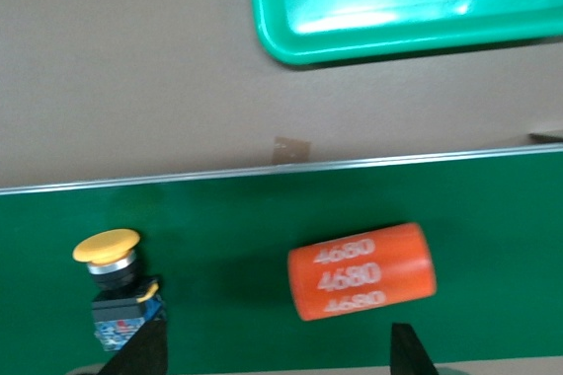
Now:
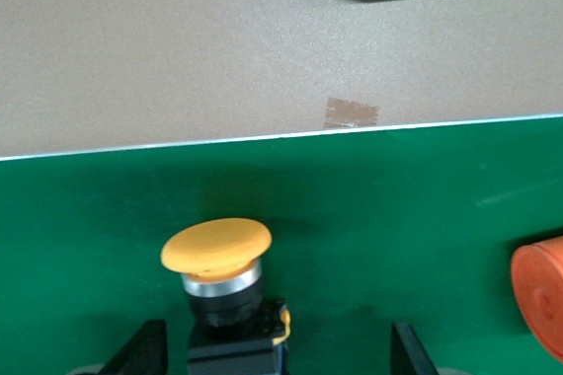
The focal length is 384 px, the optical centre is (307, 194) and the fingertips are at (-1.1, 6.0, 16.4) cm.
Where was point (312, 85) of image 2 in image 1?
[263, 127]
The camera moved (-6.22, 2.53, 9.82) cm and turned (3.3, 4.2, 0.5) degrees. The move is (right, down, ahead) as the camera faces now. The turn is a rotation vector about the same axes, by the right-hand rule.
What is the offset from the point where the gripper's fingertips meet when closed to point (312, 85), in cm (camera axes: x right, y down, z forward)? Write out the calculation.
In image 1: (263, 127)
Lens distortion: small
Without the rotation = (263, 127) rotated by (-3.3, -4.2, -0.5) degrees = (234, 149)
Parallax in x = 234 - 312 = -78 px
Pixels from centre = 234 - 307 = -73 px
Depth = (focal length * move right - pixels from centre * move ahead) / parallax = (384 * (-6.22) - (-73) * 9.82) / (-78) = (-2388.48 - (-716.86)) / (-78) = -1671.62 / (-78) = 21.4 cm
Right of the camera = (x - centre x) * depth / focal length = (312 - 307) * 21.4 / 384 = 0.3 cm
Down from the camera = (y - centre y) * depth / focal length = (85 - 194) * 21.4 / 384 = -6.1 cm
From the fingertips = (right, down, depth) - fingertips = (0.3, -6.1, 21.4) - (-1.1, 6.0, 16.4) = (1.4, -12.1, 5.0) cm
Between the fingers? no
